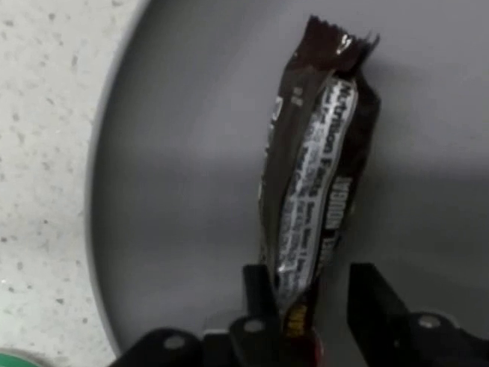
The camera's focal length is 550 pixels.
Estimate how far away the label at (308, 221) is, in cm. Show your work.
Physical span ≈ 6.7 cm
Opposite edges: (285, 309), (347, 82)
Apparent span = √((347 − 285)² + (309 − 82)²) = 235 px
Depth = focal length × physical span / apparent span = 550 × 6.7 / 235 = 15.7 cm
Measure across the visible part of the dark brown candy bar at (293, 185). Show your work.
Physical span ≈ 2.7 cm
Opposite edges: (262, 178), (352, 200)
Apparent span = √((352 − 262)² + (200 − 178)²) = 93 px
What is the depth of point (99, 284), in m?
0.18
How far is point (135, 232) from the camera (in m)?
0.18
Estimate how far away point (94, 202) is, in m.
0.17
